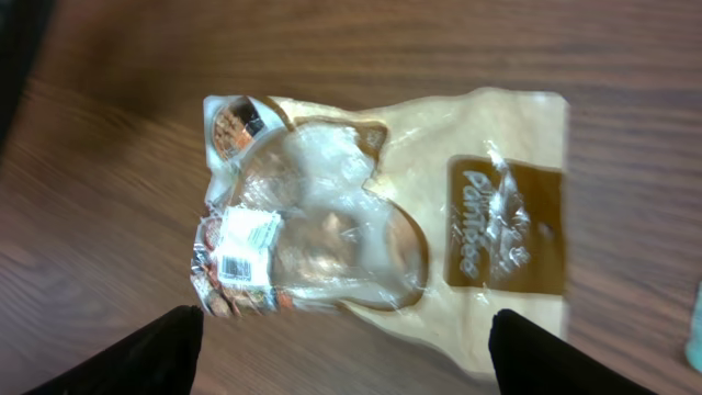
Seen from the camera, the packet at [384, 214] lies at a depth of 23 cm.
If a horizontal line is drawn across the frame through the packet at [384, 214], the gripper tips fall below it.
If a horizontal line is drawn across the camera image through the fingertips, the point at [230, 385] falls below it.
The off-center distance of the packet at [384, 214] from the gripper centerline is 2 cm to the right.
